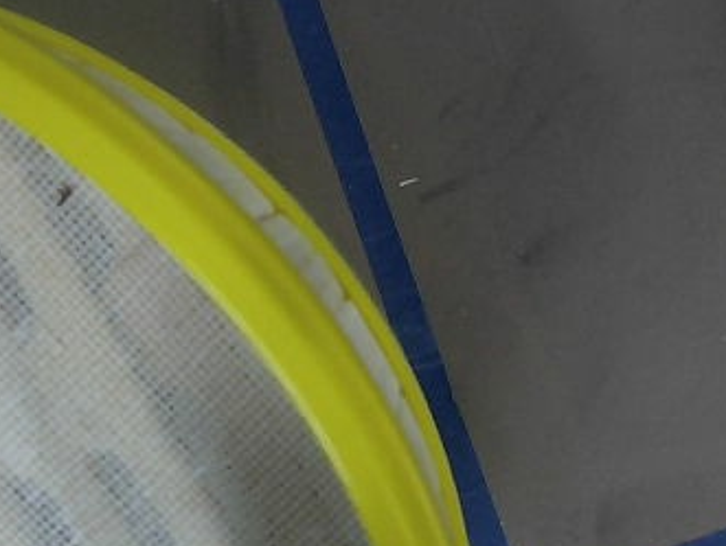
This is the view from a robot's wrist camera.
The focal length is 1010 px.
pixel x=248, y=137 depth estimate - 10.5 in
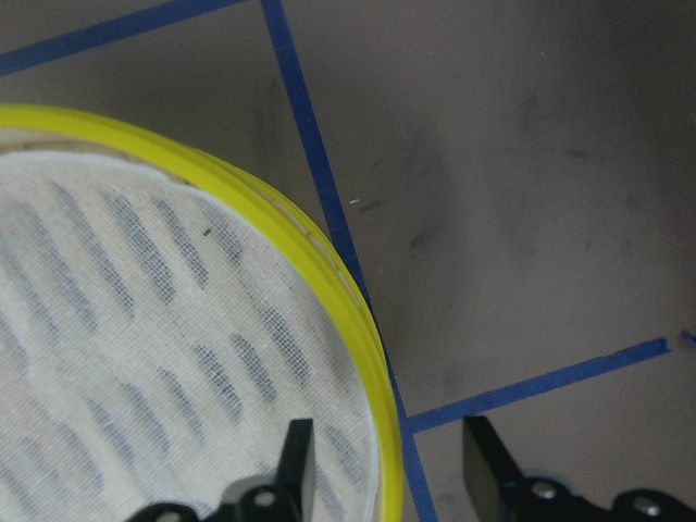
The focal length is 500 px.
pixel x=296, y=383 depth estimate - 7.1 in
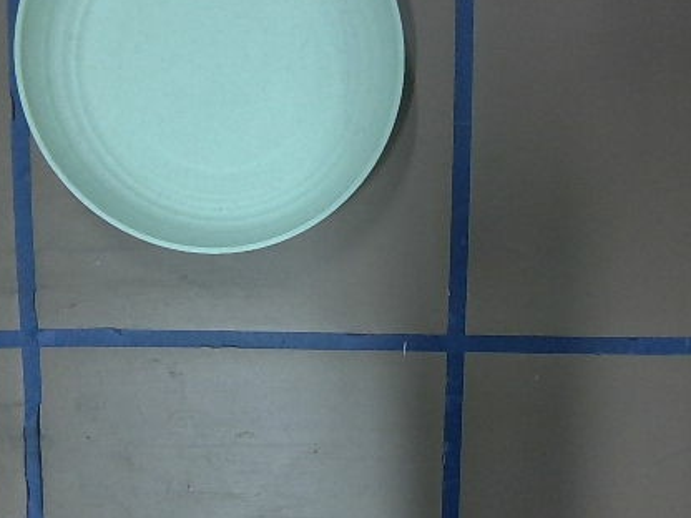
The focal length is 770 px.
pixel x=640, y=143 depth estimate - 16.5 in
